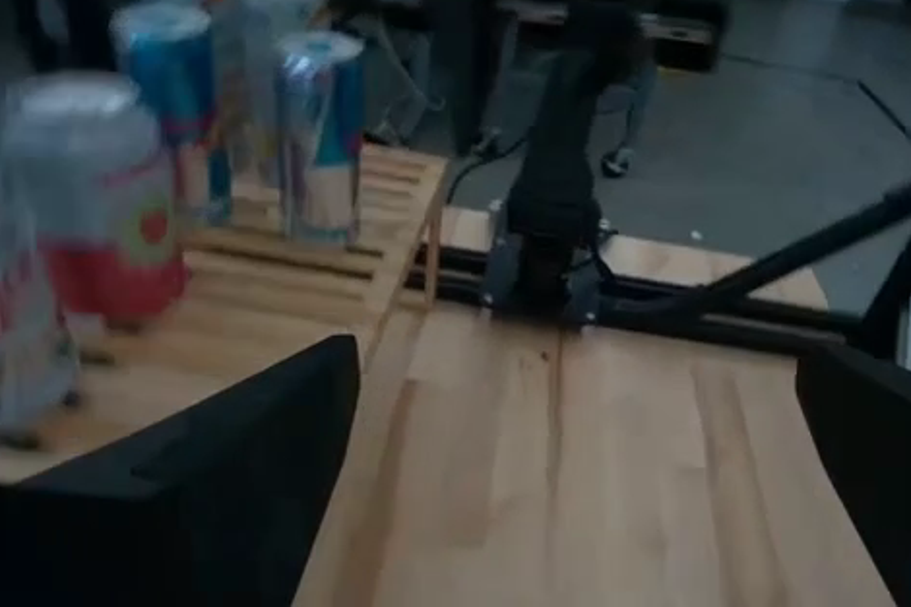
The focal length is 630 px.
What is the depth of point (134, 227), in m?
0.328
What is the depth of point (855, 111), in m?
4.175
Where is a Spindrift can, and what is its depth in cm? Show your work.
Location: (82, 150)
Opposite edges: (54, 76), (150, 316)
Span in pixels = √((150 - 54)² + (316 - 76)²) = 258 px
Physical span ≈ 13.3 cm
Depth = focal length · physical span / span in pixels = 630 · 13.3 / 258 = 32.5 cm
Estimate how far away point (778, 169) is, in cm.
321.3
